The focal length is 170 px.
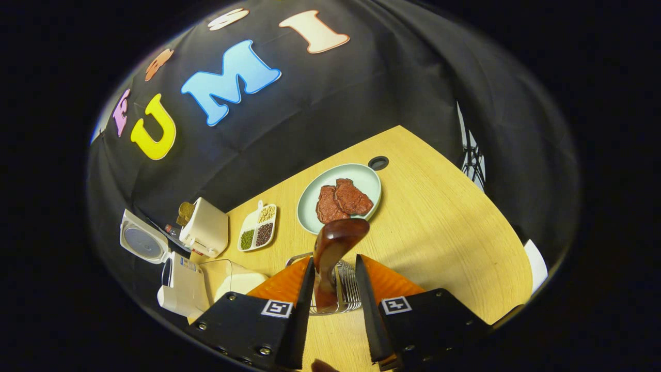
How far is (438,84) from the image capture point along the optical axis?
0.380 m

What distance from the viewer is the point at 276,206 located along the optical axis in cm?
49.0

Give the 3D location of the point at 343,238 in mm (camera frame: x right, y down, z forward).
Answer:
(6, 32, 91)

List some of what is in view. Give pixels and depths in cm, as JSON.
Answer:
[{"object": "wooden spoon", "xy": [333, 248], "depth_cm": 9.8}]

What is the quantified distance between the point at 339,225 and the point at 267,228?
391 millimetres

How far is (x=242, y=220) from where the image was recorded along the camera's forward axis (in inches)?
21.16

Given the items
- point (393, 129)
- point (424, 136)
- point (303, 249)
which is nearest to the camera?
point (303, 249)

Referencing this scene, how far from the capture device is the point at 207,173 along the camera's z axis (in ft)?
1.917

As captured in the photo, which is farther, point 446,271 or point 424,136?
point 424,136

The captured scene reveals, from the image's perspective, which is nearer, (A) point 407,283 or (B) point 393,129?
(A) point 407,283

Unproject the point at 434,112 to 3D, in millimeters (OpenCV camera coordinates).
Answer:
(388, -331, 474)

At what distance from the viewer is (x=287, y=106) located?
1.652 feet

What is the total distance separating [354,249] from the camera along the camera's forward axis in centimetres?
27.7

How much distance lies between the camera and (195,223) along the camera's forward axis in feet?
1.260

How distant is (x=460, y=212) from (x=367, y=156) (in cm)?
29.7

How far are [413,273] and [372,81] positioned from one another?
63.8 centimetres

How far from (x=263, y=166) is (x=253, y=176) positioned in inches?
2.86

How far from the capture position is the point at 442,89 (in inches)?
15.30
